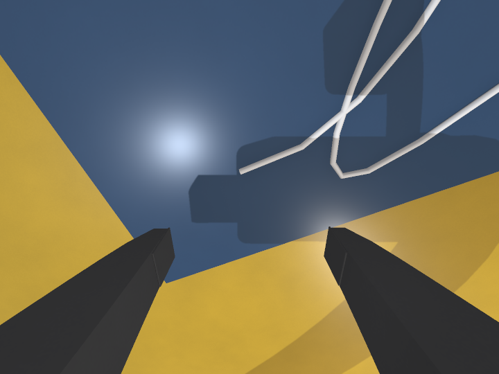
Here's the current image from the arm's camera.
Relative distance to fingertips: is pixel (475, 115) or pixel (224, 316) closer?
Of pixel (224, 316) and pixel (475, 115), the fingertips are closer to pixel (224, 316).
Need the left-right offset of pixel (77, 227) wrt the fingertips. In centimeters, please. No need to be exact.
The lateral shift required before the jaws line up with pixel (77, 227) is 11 cm to the left.
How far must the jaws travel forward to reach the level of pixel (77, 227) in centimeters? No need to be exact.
Projected onto the approach axis, the distance from the fingertips to pixel (77, 227) comes to 3 cm.
